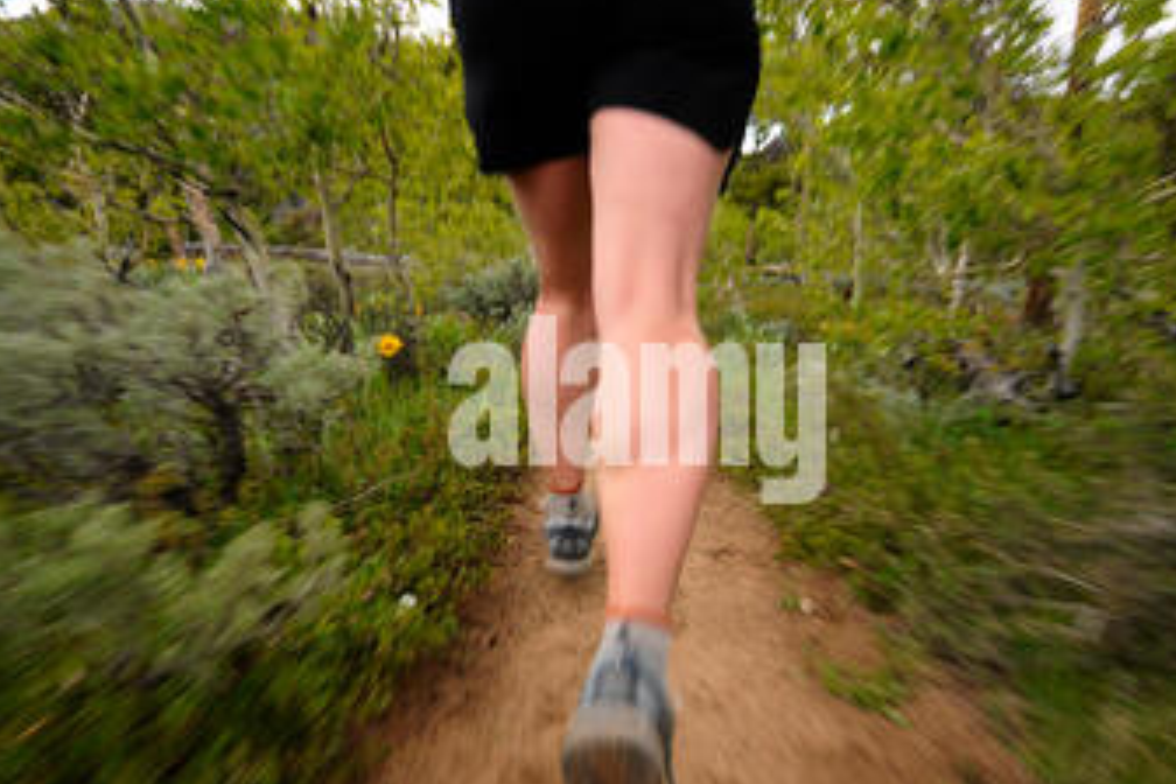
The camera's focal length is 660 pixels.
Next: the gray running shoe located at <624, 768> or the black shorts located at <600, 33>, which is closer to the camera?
The gray running shoe
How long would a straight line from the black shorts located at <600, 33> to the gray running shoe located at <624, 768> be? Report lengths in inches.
30.8 in
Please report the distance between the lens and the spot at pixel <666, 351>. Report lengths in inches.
29.3 in
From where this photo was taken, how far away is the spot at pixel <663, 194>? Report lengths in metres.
0.730 m
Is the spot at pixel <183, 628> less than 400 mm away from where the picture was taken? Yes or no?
No
